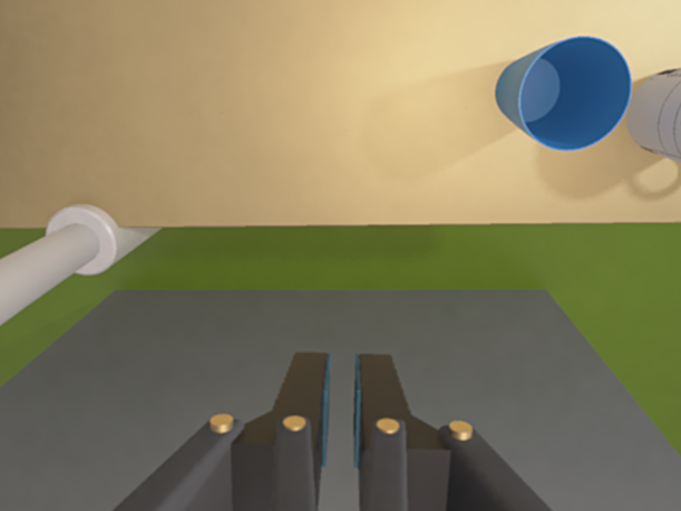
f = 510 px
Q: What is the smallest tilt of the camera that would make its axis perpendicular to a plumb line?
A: 70°
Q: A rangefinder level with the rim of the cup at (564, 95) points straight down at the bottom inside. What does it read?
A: 14cm
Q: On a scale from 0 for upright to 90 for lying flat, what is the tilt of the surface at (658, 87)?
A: 2°
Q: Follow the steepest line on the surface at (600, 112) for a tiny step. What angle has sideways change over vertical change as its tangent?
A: 4°
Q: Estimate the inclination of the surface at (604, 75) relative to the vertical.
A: 4°
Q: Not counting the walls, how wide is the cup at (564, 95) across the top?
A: 9cm
